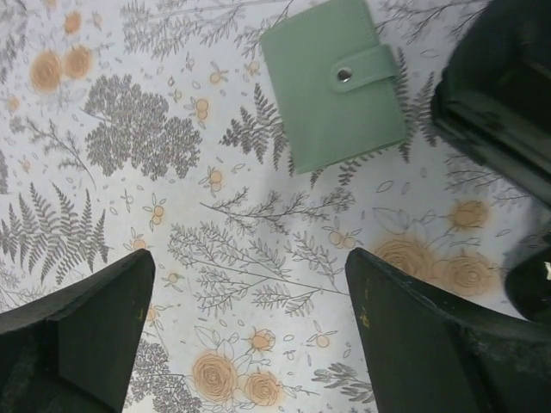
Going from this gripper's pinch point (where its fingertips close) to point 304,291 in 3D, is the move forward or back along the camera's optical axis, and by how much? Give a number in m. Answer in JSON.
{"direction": "forward", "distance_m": 0.130}

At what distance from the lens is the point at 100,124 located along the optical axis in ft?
1.084

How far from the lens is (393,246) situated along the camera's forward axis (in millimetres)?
261

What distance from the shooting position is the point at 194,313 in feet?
1.003

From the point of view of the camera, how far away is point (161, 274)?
1.029ft

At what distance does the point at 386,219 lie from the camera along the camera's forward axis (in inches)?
10.29

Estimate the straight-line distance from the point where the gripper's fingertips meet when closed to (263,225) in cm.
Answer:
13.9

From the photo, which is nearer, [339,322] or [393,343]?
[393,343]

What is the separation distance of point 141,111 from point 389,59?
0.667 ft

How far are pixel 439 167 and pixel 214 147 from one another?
0.540ft

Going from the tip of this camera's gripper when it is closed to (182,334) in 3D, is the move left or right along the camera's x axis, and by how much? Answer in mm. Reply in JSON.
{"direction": "left", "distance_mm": 69}

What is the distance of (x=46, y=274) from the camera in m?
0.352

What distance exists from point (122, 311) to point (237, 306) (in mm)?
190

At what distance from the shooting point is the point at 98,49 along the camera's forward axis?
1.082 ft

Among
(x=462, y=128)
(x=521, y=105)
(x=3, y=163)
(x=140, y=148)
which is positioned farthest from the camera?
(x=3, y=163)

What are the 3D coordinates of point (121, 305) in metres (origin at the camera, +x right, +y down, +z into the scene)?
(-0.047, 0.030, 0.111)

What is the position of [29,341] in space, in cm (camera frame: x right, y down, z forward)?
(-4.5, 2.5, 6.5)

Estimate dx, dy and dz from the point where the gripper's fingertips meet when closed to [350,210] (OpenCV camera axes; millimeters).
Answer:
(64, -17, 120)

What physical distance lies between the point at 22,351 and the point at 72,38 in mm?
362

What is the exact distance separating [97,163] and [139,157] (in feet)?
0.152

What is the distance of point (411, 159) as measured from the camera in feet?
0.841

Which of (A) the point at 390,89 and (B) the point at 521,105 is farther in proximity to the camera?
(A) the point at 390,89

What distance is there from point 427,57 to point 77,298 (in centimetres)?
25.3

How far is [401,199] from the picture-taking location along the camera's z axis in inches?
10.18

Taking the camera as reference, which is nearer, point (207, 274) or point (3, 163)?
point (207, 274)

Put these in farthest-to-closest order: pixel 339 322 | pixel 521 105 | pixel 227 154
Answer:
pixel 227 154, pixel 339 322, pixel 521 105

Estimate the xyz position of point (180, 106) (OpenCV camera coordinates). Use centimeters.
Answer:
(-7.9, -8.3, 30.6)
